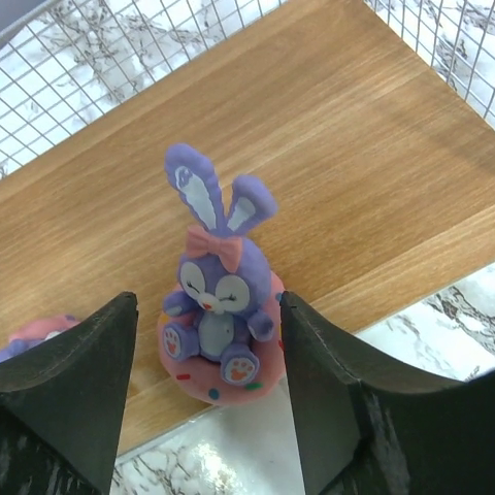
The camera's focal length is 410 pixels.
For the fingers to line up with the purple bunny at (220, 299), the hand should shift 0.005 m to the right.
